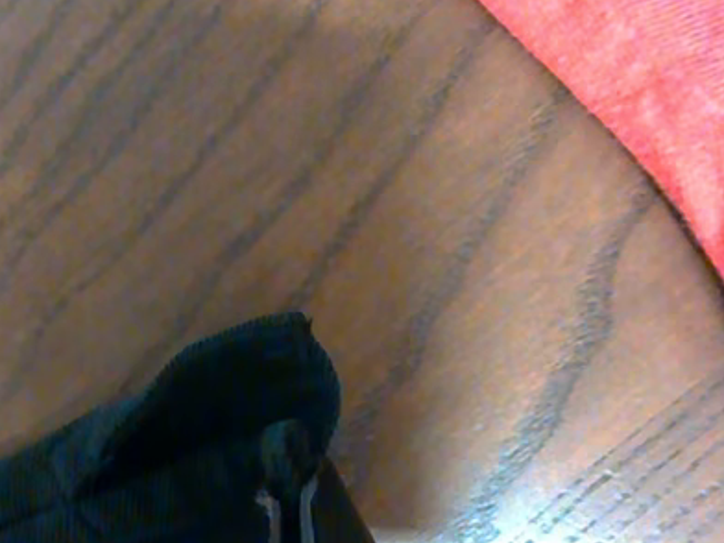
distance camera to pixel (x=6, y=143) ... 9.3 centimeters
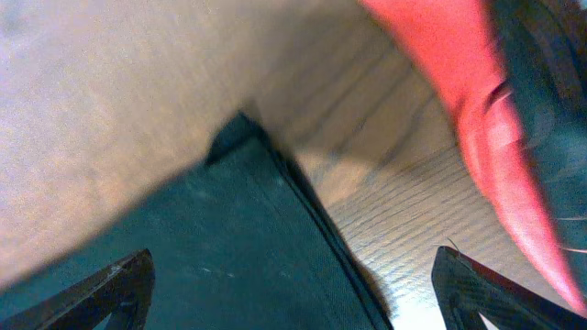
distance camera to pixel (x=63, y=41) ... 23.3 centimeters
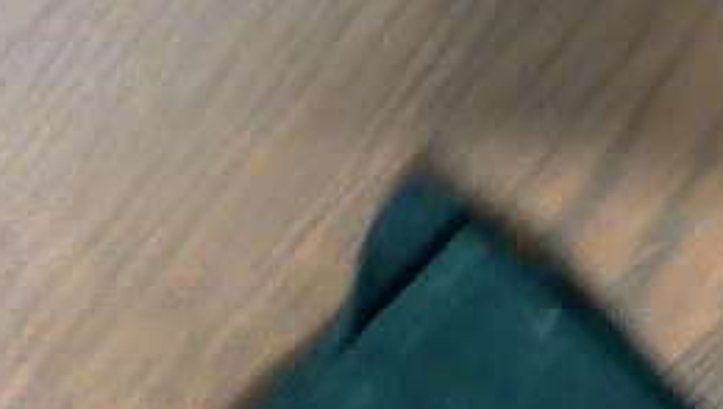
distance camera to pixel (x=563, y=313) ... 21.5 centimeters
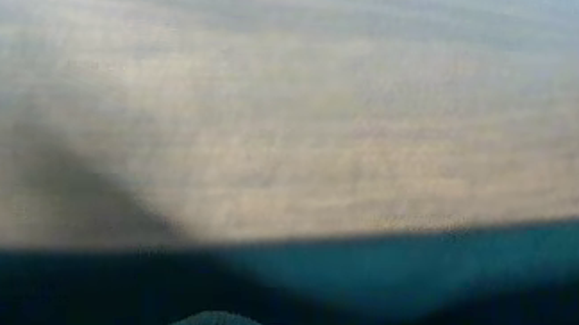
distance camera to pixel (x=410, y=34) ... 38.9 centimeters
